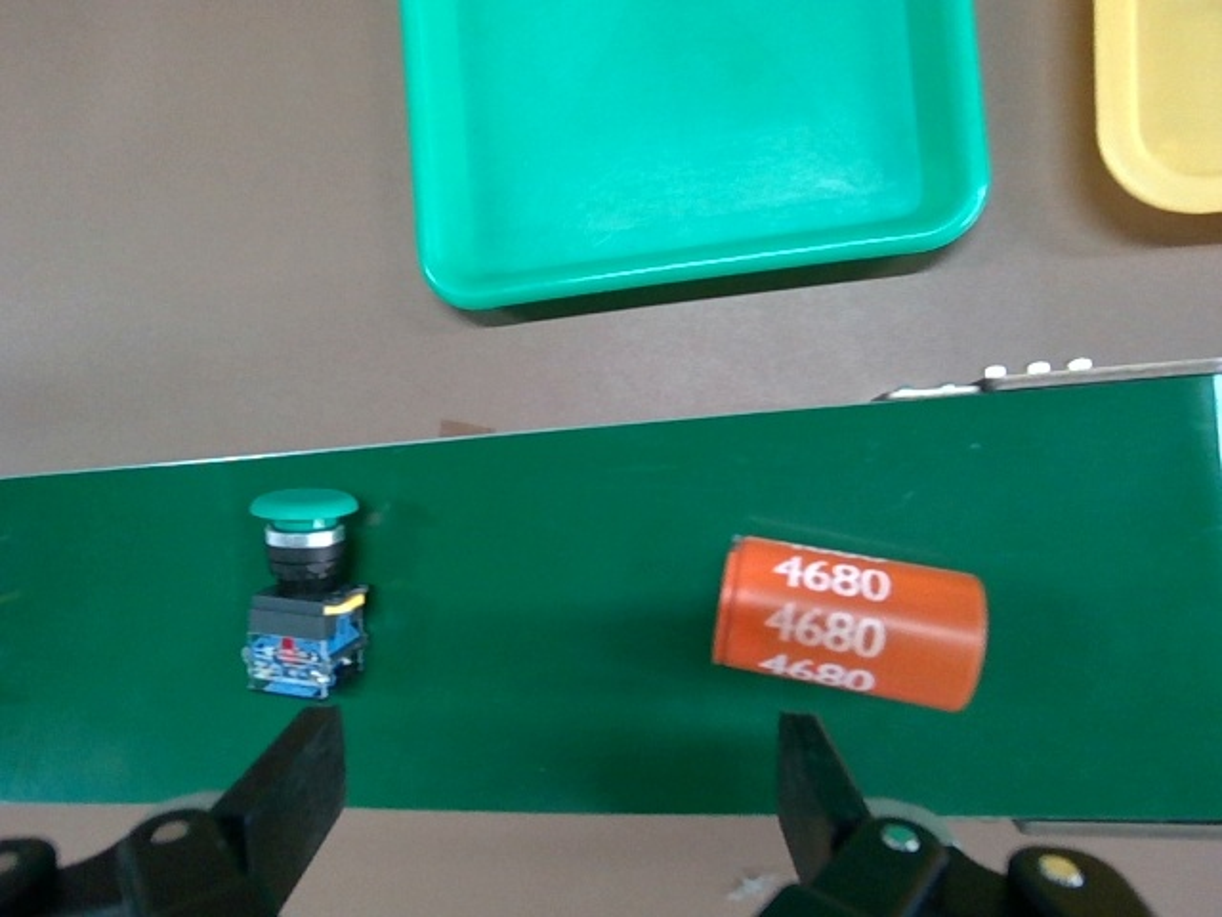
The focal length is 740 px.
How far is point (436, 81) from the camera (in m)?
0.358
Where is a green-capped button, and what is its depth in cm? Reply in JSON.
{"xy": [294, 511], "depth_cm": 29.1}
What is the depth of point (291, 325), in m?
0.390
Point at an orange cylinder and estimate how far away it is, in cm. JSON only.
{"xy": [867, 625], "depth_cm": 21.2}
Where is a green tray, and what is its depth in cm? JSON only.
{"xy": [617, 144], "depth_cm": 35.5}
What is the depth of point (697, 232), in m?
0.347
